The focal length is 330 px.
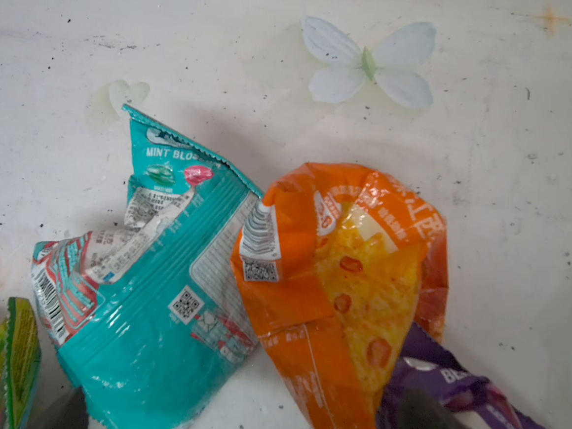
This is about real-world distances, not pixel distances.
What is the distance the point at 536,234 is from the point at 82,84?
0.333m

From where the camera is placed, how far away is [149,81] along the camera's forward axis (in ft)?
0.828

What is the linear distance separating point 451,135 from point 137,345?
231 millimetres

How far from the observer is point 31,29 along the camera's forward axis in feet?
0.881

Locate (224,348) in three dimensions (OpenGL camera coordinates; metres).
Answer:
(-0.030, -0.060, -0.155)

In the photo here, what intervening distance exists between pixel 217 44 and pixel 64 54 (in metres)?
0.131

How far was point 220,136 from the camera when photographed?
23.6 centimetres

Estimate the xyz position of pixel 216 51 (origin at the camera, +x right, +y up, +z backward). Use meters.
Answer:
(-0.058, 0.124, -0.266)

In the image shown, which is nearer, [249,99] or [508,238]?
[508,238]

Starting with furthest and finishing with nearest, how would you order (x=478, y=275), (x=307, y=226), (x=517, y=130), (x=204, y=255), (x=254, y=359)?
(x=517, y=130) → (x=478, y=275) → (x=254, y=359) → (x=204, y=255) → (x=307, y=226)

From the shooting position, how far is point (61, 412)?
0.075m

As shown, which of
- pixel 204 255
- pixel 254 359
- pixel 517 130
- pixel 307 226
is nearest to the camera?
pixel 307 226

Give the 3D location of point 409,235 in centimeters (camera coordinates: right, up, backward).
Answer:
(5.0, -0.9, -14.7)

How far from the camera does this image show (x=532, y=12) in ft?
0.956

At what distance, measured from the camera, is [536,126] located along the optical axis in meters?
0.251

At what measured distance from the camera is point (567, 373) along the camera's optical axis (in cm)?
19.3

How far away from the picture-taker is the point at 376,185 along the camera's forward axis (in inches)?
5.62

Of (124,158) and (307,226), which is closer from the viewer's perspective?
(307,226)

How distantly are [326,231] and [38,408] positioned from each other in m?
0.183

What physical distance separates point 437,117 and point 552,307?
127 mm

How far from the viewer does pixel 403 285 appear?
130mm

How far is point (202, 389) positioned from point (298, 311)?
0.062 metres

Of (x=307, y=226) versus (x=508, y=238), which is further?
(x=508, y=238)
